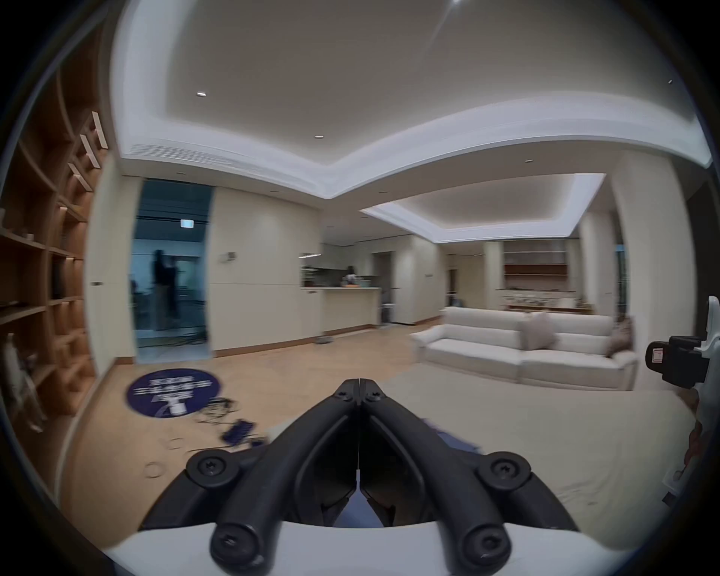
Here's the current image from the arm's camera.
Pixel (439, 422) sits 73 centimeters from the camera.
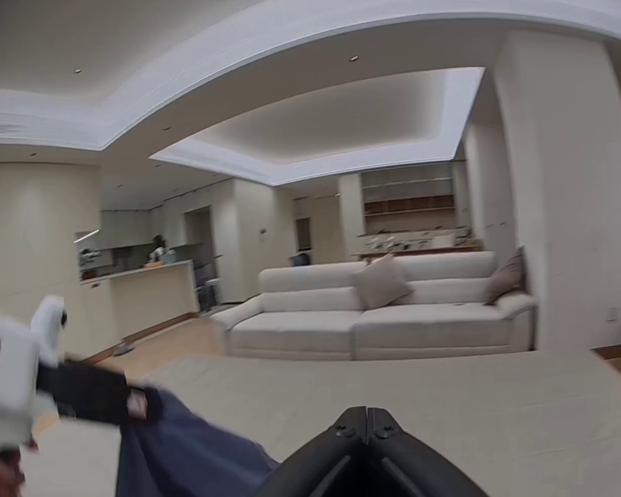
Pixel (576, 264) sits 127 centimeters from the camera.
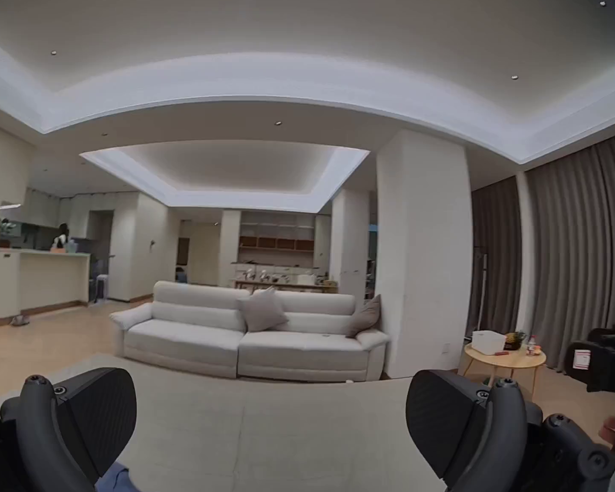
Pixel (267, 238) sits 574 centimeters from the camera.
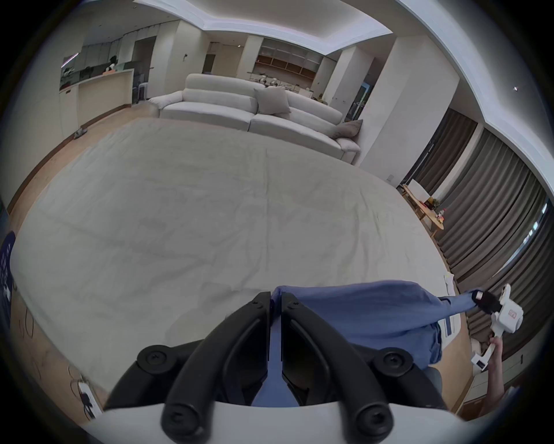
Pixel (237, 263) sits 30 centimeters from the camera.
